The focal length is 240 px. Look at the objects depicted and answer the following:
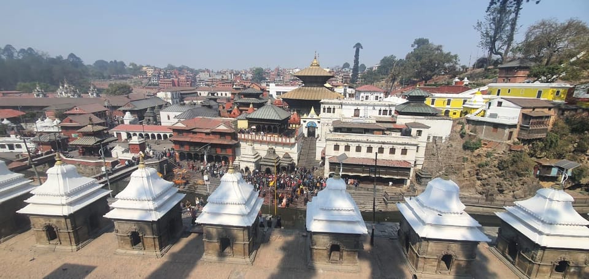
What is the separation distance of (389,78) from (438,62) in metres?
16.4

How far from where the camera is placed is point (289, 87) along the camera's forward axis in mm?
69875

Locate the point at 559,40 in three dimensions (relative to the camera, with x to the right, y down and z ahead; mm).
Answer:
(40497, -15110, 37281)

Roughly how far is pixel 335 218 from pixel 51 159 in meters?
37.0

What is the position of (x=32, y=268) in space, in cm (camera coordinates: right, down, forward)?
(-1192, 586, 1108)

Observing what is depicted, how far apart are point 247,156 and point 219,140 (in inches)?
177

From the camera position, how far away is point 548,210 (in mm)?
10336

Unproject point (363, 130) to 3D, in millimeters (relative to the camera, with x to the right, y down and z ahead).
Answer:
(7567, -1009, 26719)

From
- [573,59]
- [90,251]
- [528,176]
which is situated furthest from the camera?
[573,59]

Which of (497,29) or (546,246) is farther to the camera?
(497,29)

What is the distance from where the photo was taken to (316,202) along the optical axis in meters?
12.2

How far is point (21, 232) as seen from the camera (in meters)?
13.7

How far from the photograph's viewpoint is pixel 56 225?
475 inches

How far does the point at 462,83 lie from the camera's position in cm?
4562

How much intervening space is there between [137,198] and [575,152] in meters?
39.5

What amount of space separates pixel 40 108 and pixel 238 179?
66708mm

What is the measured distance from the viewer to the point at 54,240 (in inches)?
496

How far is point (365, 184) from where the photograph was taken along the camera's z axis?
25.6 m

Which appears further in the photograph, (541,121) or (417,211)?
(541,121)

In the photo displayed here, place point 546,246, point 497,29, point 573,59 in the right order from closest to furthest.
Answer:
1. point 546,246
2. point 573,59
3. point 497,29

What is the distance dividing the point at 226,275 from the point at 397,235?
9.46m

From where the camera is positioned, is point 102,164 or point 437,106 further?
point 437,106

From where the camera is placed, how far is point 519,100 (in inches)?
1114
